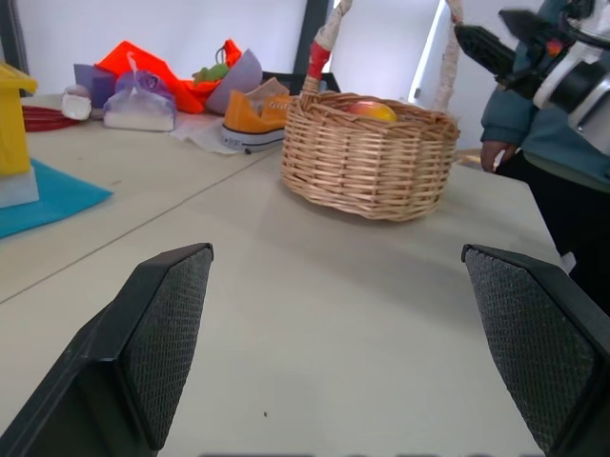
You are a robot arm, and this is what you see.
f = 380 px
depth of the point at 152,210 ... 35.4 centimeters
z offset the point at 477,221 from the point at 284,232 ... 10.8 centimeters
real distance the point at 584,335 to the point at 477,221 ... 44.4 centimeters
